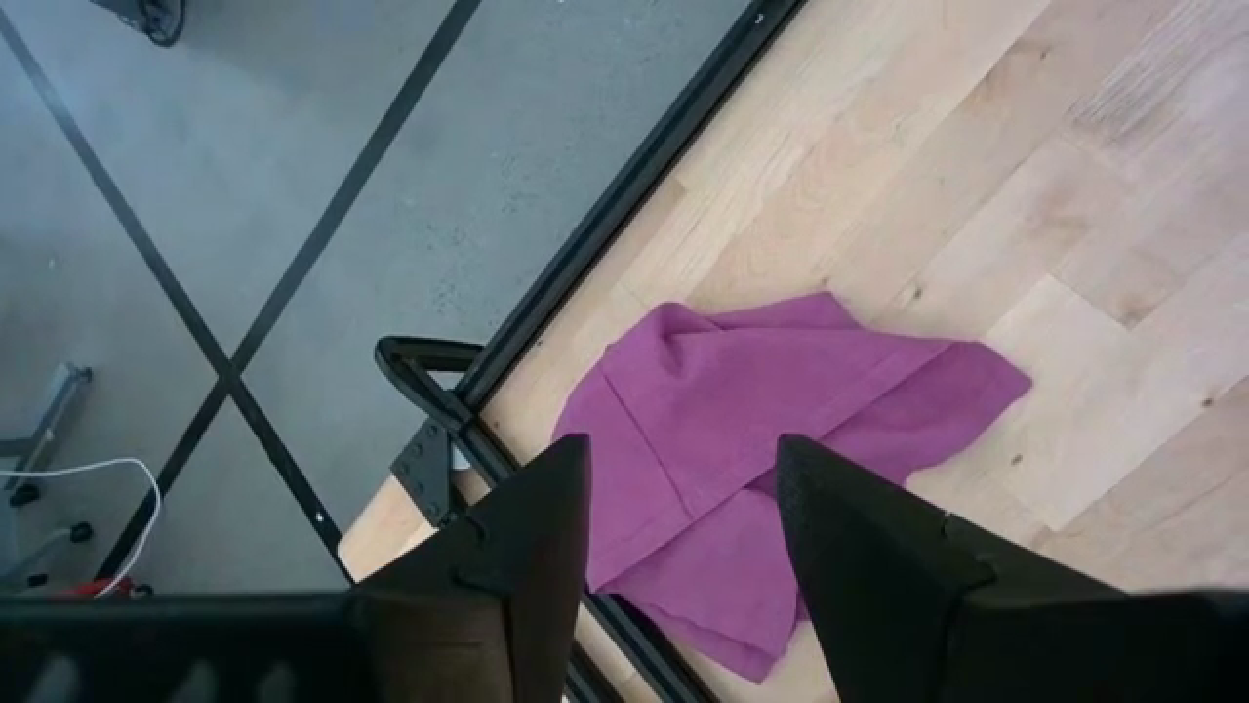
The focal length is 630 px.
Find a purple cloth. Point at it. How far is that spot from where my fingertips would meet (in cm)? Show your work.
Where the fingertips would meet: at (688, 468), depth ~ 11.0 cm
Purple cloth: at (709, 381), depth ~ 36.3 cm
Forward = object depth - fingertip depth = 36.3 - 11.0 = 25.3 cm
Right of the fingertips ~ 3.5 cm
Down from the fingertips ~ -0.6 cm
Total distance = sqrt(forward**2 + right**2 + down**2) = sqrt(25.3**2 + 3.5**2 + (-0.6)**2) = 25.5 cm
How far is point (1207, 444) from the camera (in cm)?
29.8
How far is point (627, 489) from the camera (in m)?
0.379
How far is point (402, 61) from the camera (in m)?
1.642
